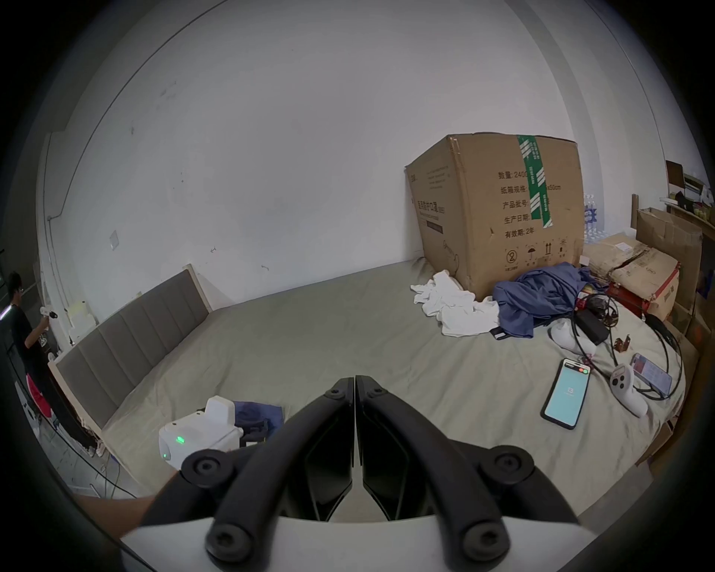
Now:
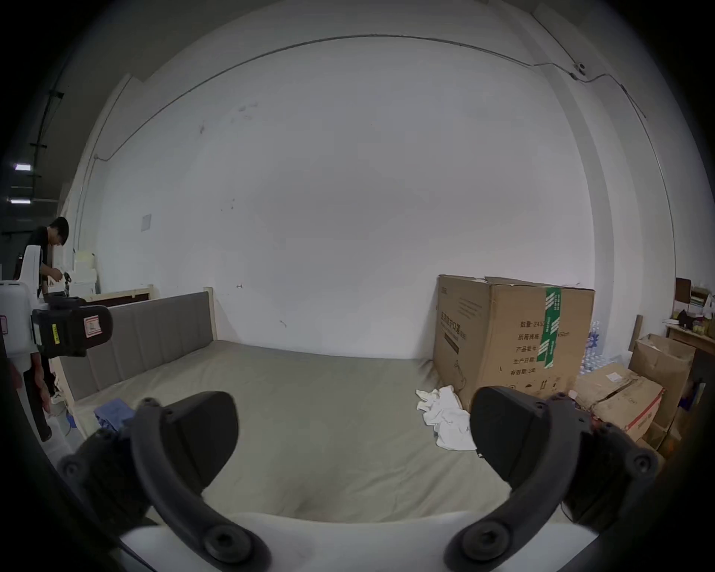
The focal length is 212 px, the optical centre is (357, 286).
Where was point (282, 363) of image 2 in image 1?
[274, 305]
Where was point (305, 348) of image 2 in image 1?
[294, 284]
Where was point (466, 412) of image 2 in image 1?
[468, 292]
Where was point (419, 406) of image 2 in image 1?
[416, 299]
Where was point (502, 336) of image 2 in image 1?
[481, 191]
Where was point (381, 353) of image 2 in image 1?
[369, 263]
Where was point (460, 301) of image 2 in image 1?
[429, 177]
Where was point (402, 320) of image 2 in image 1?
[380, 223]
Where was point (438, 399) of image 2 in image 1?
[434, 286]
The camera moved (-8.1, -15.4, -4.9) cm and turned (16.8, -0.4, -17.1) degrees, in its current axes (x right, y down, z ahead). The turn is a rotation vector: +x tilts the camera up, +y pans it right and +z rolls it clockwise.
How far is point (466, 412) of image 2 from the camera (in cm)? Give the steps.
In image 1: (468, 292)
Lens distortion: too large to triangulate
Estimated depth ≈ 57.7 cm
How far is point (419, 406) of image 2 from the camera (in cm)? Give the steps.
In image 1: (416, 299)
Lens distortion: too large to triangulate
Estimated depth ≈ 71.2 cm
